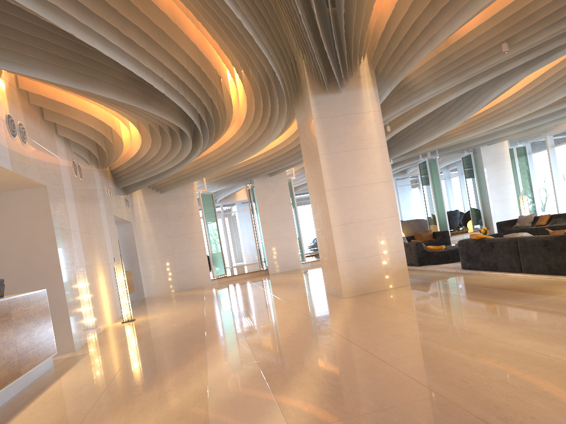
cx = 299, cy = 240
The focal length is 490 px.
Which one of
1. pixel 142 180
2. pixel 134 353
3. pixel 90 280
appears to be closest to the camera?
pixel 134 353

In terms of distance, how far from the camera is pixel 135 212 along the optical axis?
17234mm

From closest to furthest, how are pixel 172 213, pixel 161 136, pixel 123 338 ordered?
pixel 123 338
pixel 161 136
pixel 172 213

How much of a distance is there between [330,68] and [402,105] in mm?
2646

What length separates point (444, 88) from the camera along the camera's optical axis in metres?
9.52

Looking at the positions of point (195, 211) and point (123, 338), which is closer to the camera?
point (123, 338)

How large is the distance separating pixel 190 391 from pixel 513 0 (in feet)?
21.7

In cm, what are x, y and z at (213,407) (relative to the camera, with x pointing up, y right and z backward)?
(-127, -66, -373)

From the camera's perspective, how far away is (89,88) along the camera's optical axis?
21.0ft

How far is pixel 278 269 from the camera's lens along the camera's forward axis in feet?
58.7

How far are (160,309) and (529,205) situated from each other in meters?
15.9

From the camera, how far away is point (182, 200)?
1755 cm

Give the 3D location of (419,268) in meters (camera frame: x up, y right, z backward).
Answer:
(-0.63, 2.72, -11.14)

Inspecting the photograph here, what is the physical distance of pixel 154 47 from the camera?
610cm

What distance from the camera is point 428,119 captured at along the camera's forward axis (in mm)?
14076

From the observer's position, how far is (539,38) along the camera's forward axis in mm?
7422

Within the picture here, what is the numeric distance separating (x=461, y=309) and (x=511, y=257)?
261 cm

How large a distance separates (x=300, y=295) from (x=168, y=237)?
8.97m

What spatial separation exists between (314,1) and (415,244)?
273 inches

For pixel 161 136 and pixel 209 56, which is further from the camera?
pixel 161 136

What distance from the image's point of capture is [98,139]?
10.2m

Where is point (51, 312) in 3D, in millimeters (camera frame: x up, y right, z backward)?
(-1115, -3822, -7528)

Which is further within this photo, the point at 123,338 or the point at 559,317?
the point at 123,338
